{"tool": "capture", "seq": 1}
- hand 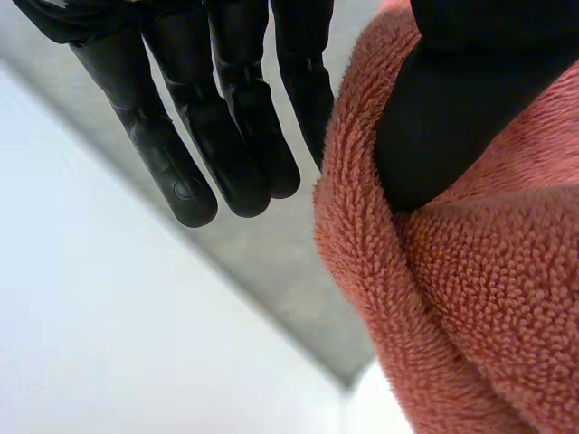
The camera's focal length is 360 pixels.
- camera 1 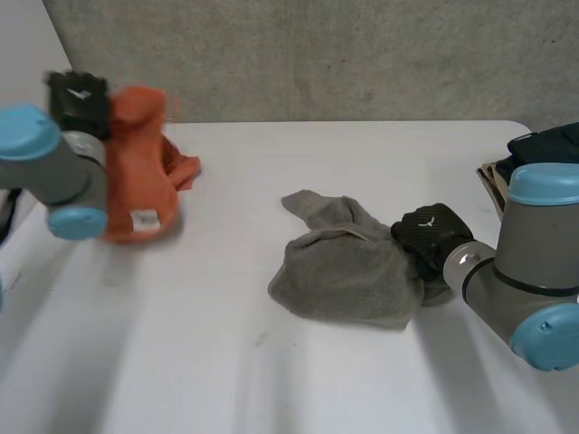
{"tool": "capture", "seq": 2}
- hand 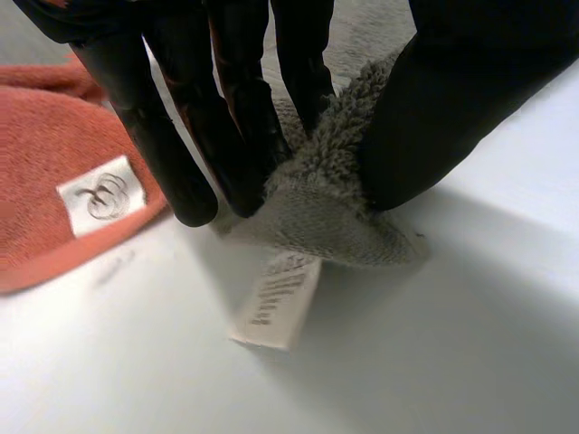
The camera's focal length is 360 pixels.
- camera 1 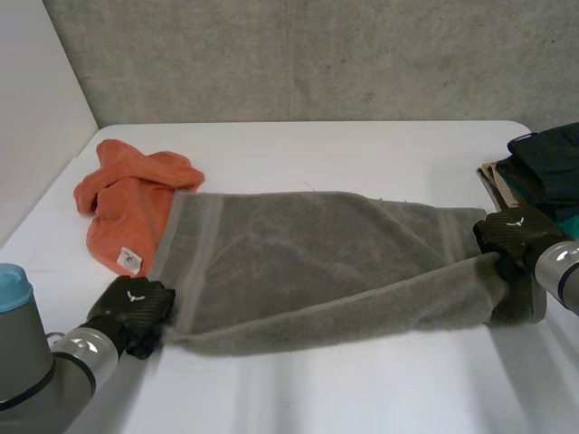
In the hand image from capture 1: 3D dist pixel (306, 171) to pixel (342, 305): 0.205 m
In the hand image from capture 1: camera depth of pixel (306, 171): 0.480 m
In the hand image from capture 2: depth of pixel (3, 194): 0.212 m
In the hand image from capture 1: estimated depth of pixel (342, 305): 0.523 m
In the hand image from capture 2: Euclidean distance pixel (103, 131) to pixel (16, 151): 0.053 m
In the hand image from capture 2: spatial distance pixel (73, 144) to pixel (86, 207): 0.040 m
